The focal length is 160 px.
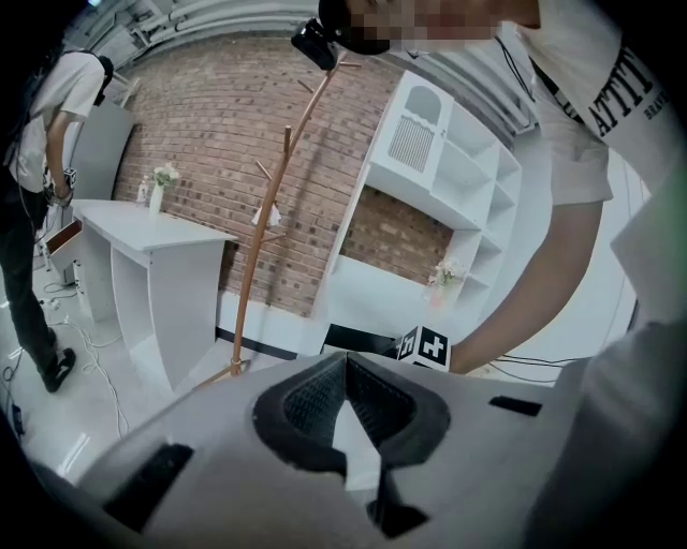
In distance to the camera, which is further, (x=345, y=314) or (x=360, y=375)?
(x=345, y=314)

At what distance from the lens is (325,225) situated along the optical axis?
0.917 meters

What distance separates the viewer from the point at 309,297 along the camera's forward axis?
1010 mm

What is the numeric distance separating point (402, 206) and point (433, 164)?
0.355m

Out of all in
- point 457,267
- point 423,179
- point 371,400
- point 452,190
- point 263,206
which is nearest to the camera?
point 371,400

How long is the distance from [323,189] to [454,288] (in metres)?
0.928

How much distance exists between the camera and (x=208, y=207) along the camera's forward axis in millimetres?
797

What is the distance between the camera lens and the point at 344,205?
901 mm

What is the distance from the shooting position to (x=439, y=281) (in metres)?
0.824

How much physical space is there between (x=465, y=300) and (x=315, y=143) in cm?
140.8

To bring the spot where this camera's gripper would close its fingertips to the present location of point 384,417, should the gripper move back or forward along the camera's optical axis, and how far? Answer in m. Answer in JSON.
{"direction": "back", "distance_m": 0.042}

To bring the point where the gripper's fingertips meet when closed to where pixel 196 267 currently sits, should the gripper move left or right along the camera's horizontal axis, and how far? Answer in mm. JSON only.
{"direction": "left", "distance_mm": 654}

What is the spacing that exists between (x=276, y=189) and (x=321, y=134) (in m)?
0.618

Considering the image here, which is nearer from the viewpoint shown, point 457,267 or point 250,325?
point 457,267

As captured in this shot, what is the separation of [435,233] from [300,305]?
102.3 centimetres

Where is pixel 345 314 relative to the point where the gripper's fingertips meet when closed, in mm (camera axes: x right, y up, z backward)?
(0, -189, -825)

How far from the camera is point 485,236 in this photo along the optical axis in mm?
720

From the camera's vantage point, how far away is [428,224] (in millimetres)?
984

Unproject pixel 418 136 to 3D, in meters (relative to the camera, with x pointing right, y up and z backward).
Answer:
(0.332, 0.613, -0.558)

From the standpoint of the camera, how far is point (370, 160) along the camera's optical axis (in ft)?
1.856

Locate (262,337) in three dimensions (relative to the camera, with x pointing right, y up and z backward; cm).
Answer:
(-56.5, -44.4, -101.9)

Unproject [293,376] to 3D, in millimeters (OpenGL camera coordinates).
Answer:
(-26, -55, -75)

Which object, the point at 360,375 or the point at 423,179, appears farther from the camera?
the point at 423,179

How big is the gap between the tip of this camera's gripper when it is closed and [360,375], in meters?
0.021

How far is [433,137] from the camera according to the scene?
56.0cm

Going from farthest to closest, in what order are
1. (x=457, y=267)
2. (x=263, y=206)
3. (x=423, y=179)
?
(x=457, y=267) > (x=423, y=179) > (x=263, y=206)

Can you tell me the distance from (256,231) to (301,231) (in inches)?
16.56
